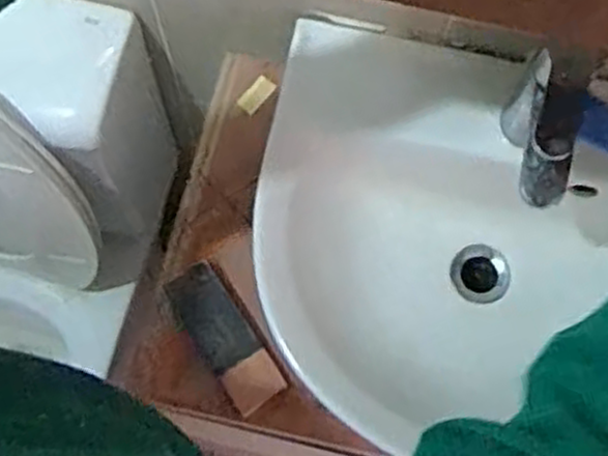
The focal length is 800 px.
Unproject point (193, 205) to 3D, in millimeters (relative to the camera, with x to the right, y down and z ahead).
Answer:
(-117, -24, 844)

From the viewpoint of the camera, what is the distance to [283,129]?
0.760 meters

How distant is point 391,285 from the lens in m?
0.851

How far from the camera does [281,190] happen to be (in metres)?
0.762

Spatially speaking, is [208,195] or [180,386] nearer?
[180,386]

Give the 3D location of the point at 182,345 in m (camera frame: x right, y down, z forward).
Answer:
(-0.117, 0.114, 0.771)

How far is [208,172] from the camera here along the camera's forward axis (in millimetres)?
847

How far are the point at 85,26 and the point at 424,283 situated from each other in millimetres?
449

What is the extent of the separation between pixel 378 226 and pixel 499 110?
0.631 ft

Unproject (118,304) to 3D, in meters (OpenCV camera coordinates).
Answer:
(-0.257, 0.106, 1.107)

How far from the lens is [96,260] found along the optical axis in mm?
1072

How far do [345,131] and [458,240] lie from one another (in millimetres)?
186

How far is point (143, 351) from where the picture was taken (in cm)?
77.5

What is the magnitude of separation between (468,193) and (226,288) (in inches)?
11.03

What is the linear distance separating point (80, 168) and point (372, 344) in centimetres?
36.1

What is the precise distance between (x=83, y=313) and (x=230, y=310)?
1.360ft

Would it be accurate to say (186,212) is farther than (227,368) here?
Yes

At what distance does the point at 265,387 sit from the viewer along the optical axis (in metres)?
0.747

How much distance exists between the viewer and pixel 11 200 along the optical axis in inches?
42.94

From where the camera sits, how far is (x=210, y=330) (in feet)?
2.510
